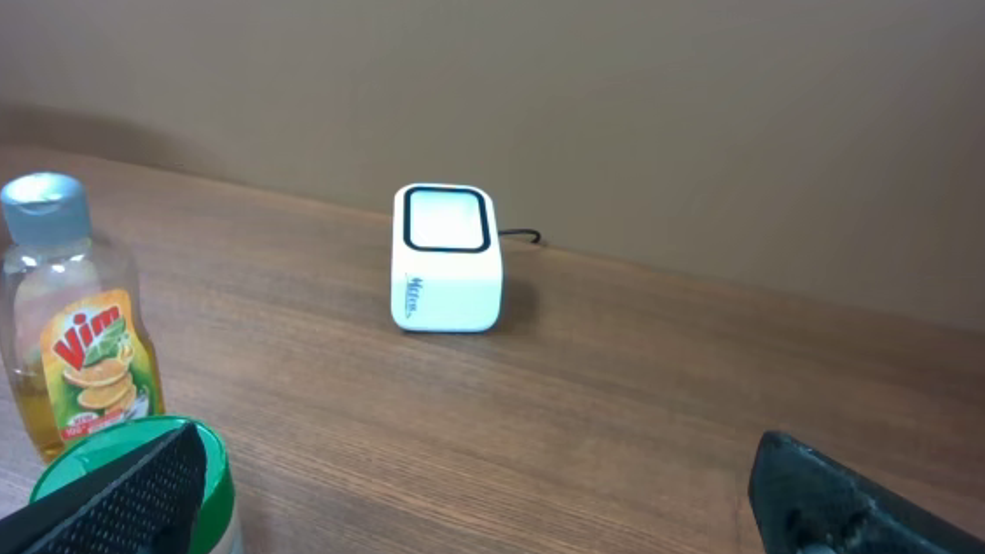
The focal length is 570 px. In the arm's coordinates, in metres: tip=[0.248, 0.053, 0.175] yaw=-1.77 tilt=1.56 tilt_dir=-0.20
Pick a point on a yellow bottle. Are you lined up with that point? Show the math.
Yellow bottle: at (74, 339)
Where the gripper would land if lowered straight down: below the image
Offset right in the image ≈ -0.184 m
Offset up in the image ≈ 0.152 m
Image right, in the arm's axes = (cos(yaw), sin(yaw)) = (cos(-1.77), sin(-1.77)) = (-0.198, -0.980)
Image up, in the arm's axes = (-sin(yaw), cos(yaw)) = (0.980, -0.198)
Move = offset right * image right + offset up * image up = -0.184 * (-0.198, -0.980) + 0.152 * (0.980, -0.198) = (0.185, 0.150) m
Target = tip + move = (0.248, 0.053) + (0.185, 0.150) = (0.433, 0.203) m
Distance to move = sqrt(0.185^2 + 0.150^2) = 0.238 m
Lined up (within 0.02 m)? 0.238 >= 0.02, so no
